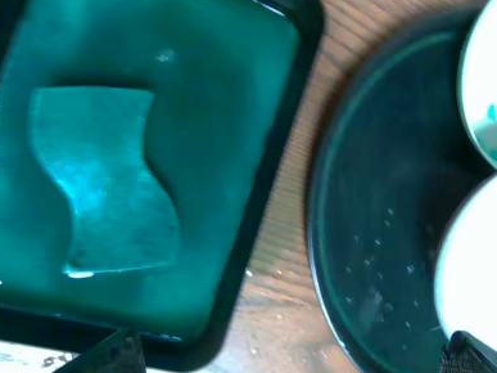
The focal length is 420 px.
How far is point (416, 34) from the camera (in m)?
0.343
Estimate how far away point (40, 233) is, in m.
0.267
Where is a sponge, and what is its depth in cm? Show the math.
Location: (87, 126)
Edge pixels: (85, 86), (122, 270)
Apparent size = sqrt((122 - 85)**2 + (270 - 86)**2) = 188 px
Real size ~ 11.5 cm
Distance = focal length * real size / apparent size = 420 * 11.5 / 188 = 25.7 cm
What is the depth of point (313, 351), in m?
0.343
